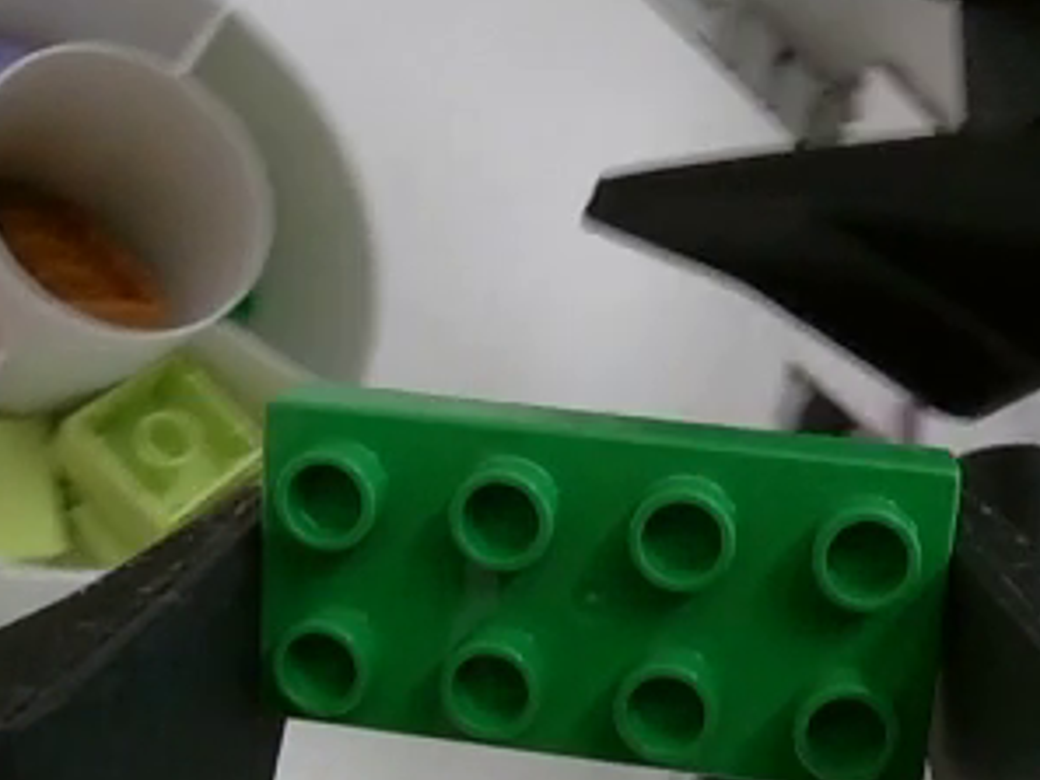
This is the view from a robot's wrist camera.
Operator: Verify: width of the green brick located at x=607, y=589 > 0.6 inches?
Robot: Yes
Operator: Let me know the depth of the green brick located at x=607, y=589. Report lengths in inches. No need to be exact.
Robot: Depth: 5 inches.
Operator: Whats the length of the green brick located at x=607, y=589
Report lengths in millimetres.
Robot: Best guess, 62 millimetres.
